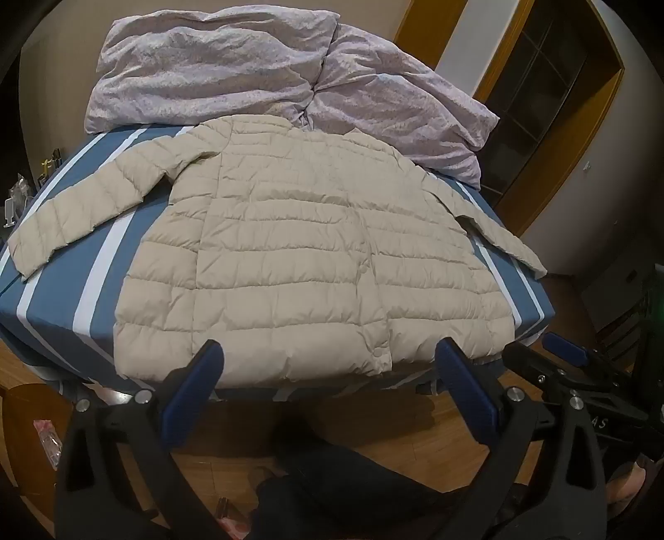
From the camera, how far is the spot at (313, 117)?
A. 80 cm B. 56 cm
Answer: B
Less than 50 cm from the camera: is that where the spot at (250, 226) is?
A. Yes B. No
Answer: A
Check which of the spot at (219, 189) and the spot at (338, 421) is farther from the camera.
A. the spot at (219, 189) B. the spot at (338, 421)
Answer: B
